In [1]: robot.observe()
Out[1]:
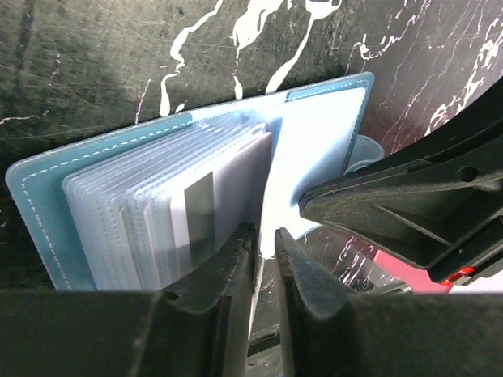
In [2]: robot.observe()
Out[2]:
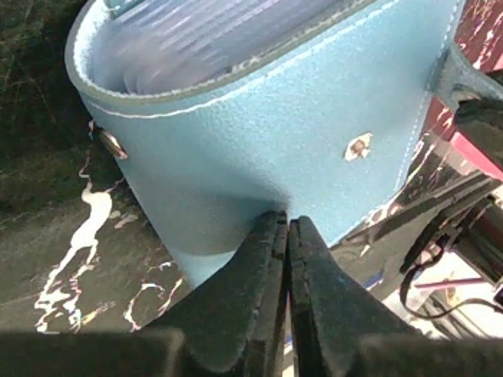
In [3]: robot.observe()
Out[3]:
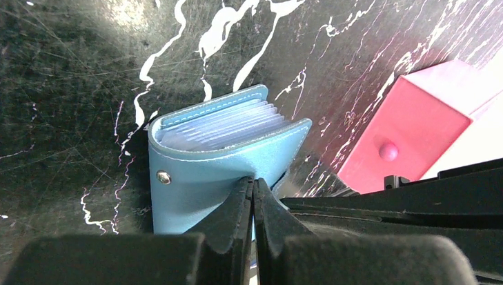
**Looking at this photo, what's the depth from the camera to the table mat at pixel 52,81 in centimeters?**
about 8.5cm

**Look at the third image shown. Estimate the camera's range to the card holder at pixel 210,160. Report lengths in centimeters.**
about 11.9cm

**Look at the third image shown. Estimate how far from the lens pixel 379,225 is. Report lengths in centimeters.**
about 15.0cm

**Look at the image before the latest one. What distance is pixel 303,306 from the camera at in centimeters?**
about 8.8cm

